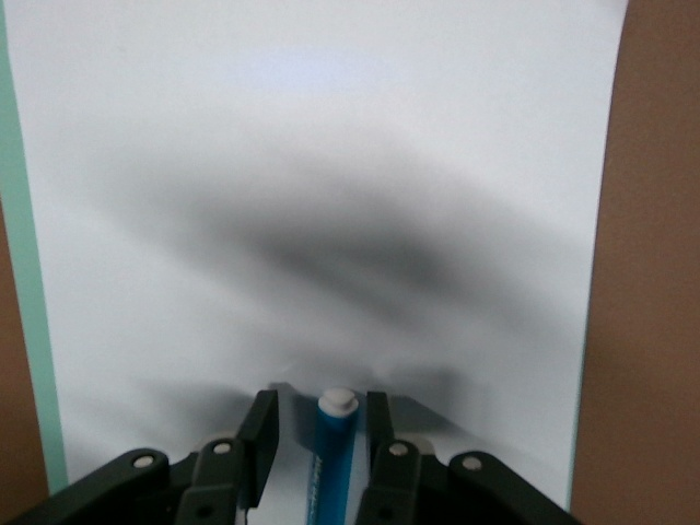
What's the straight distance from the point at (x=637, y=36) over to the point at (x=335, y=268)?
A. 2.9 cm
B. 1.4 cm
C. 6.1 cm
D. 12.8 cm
D. 12.8 cm
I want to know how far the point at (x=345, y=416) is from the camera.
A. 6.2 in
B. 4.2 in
A. 6.2 in
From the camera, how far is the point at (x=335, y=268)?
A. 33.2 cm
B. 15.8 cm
B. 15.8 cm
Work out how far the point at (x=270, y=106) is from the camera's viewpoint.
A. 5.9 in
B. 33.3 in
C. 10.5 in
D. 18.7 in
A. 5.9 in
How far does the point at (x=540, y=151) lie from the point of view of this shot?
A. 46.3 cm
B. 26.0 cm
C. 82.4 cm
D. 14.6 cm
D. 14.6 cm
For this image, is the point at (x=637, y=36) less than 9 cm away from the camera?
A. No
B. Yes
A. No
